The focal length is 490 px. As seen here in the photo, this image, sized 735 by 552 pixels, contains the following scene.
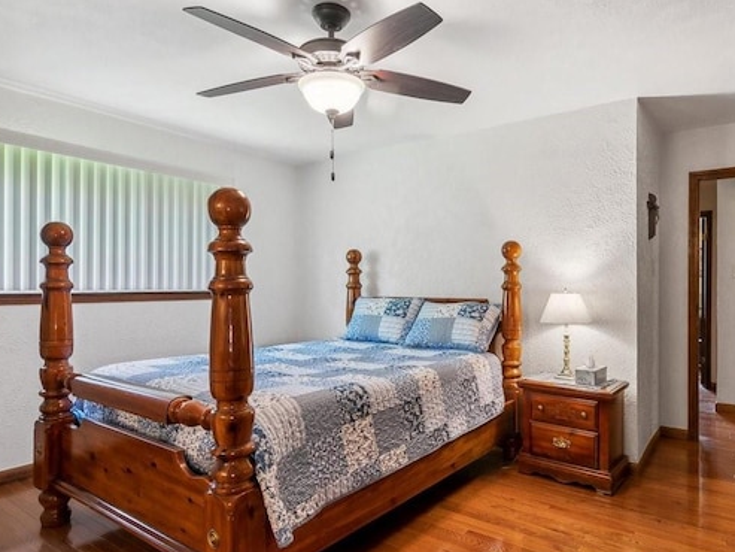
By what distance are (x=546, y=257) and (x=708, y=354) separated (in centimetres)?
302

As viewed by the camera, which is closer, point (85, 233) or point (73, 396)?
point (73, 396)

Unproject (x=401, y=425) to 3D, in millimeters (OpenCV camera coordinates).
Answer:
(161, 689, 2237)

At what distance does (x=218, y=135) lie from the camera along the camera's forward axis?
393cm

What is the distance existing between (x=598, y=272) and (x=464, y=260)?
100 centimetres

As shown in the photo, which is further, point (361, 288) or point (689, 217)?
point (361, 288)

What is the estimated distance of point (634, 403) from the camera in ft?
9.49

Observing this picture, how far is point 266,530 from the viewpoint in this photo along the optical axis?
1644 mm

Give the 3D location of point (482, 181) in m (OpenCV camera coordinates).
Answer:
(0.86, -0.70, 3.62)

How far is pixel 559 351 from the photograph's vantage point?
322 centimetres

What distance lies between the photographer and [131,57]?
2.63 metres

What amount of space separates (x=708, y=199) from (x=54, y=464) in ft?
18.7

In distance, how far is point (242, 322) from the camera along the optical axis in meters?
1.62

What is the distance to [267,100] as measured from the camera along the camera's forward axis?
10.4 feet

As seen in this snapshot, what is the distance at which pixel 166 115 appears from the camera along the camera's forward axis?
3.52 meters

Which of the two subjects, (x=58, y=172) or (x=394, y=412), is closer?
(x=394, y=412)

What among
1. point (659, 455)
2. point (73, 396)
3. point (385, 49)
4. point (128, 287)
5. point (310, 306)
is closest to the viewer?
point (385, 49)

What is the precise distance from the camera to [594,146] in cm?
308

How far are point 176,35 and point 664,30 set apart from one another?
2203 millimetres

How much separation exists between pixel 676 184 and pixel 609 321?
4.42 ft

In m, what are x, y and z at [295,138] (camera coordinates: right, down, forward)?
(-0.54, -1.07, 3.92)

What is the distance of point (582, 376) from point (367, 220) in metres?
2.26

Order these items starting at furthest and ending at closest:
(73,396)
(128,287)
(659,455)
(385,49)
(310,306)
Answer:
1. (310,306)
2. (128,287)
3. (659,455)
4. (73,396)
5. (385,49)
